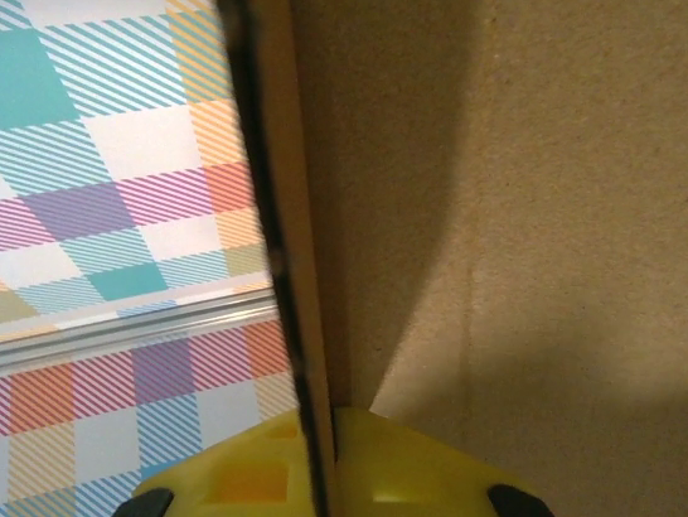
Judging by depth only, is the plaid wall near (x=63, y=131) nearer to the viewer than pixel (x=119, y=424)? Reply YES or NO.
YES

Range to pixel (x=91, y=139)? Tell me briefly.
In camera coordinates, pixel (x=91, y=139) has a depth of 41.7 cm.

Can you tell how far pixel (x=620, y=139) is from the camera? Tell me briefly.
The camera is separated from pixel (x=620, y=139) by 8.0 cm.

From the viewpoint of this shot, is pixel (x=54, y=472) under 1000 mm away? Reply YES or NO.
YES

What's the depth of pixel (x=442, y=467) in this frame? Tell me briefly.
The camera is separated from pixel (x=442, y=467) by 7.1 cm.

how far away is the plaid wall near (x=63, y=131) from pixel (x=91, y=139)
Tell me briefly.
A string stretched from pixel (x=91, y=139) to the plaid wall near (x=63, y=131) would measure 2.2 cm.

